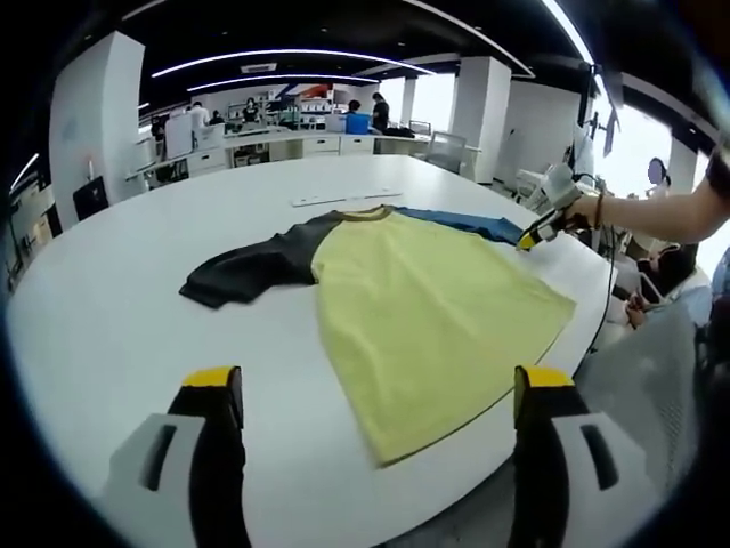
**Question:** How far away from the viewer does the spot at column 361, row 240 sit? In meters, please.
**Answer:** about 0.40m

**Question:** From where this photo was taken, how far away is the spot at column 414, row 97? In meters, please.
**Answer:** about 5.15m

**Question:** How far is the spot at column 522, row 118 from where the picture was taken? In meters, please.
**Answer:** about 3.53m

**Question:** Judging from the image, how far is the spot at column 522, row 118 from the spot at column 177, row 309? In meters, please.
**Answer:** about 5.60m

**Question:** How far off is the spot at column 177, row 309 from whoever took this picture? In meters, please.
**Answer:** about 0.23m

**Question:** Please give distance of the spot at column 488, row 96 from the spot at column 414, row 97. In meters, please.
**Answer:** about 2.73m

